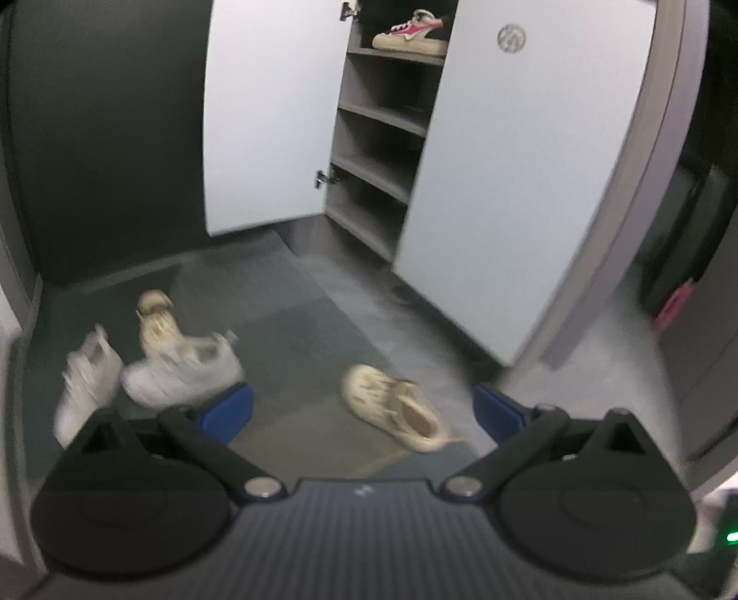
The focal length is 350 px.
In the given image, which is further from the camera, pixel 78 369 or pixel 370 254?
pixel 370 254

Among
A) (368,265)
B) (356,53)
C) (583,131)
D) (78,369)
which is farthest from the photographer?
(368,265)

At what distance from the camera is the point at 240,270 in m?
1.069

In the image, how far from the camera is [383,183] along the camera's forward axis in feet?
2.872

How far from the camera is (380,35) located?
0.678 m

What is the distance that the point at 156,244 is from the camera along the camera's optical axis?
3.194 feet

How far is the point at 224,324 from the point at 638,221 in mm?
1128

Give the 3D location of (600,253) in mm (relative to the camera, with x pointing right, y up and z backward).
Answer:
(530, 123, -647)

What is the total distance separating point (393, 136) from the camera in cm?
107.1

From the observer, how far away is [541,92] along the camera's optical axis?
453mm

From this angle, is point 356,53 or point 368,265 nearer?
point 356,53

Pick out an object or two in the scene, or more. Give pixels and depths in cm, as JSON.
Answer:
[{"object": "pink-and-white sneaker", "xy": [410, 33], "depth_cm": 61.4}, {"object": "cupboard", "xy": [382, 138], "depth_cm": 105.3}]

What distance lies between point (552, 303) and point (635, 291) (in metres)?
1.533

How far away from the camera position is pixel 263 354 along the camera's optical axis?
0.833 m

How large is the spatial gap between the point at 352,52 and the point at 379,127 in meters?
0.290

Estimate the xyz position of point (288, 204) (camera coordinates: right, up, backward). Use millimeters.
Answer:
(-245, 317, -1015)

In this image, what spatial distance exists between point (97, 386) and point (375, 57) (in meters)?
1.151

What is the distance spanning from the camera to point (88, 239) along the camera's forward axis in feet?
2.611
